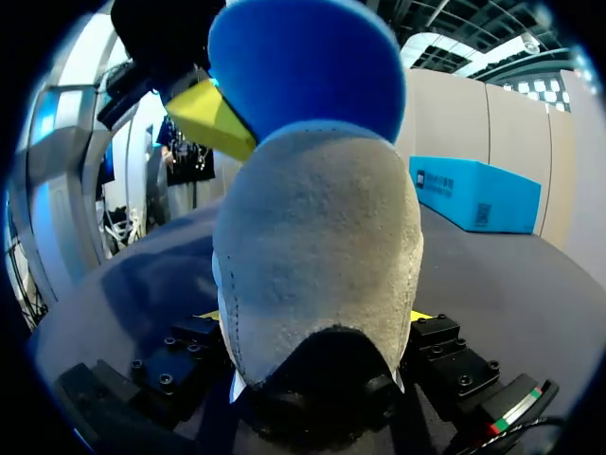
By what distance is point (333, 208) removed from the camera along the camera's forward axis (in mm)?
51

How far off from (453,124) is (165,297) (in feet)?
6.91

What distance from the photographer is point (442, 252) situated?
242 millimetres

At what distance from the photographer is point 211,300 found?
15.5cm

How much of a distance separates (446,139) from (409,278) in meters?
1.97

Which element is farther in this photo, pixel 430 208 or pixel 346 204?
pixel 430 208

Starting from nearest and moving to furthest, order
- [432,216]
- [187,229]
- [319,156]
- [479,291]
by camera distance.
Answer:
1. [319,156]
2. [479,291]
3. [187,229]
4. [432,216]

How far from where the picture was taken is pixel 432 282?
0.589 ft

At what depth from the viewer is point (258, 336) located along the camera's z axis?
0.05m

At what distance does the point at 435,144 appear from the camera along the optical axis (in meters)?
1.46

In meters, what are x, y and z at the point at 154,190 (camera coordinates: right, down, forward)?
(-2.212, -0.592, 2.027)

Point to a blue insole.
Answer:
(303, 65)

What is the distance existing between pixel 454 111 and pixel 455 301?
197.7 centimetres

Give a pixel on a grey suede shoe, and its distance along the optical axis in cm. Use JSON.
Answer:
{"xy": [318, 257], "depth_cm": 5.2}

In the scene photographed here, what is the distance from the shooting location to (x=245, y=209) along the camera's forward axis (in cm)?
5.3

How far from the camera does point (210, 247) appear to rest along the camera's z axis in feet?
0.84

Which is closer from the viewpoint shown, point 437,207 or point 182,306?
point 182,306

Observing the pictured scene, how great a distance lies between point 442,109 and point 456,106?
0.16 meters

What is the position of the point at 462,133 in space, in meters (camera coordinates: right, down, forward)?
(1.351, -0.923, 1.299)
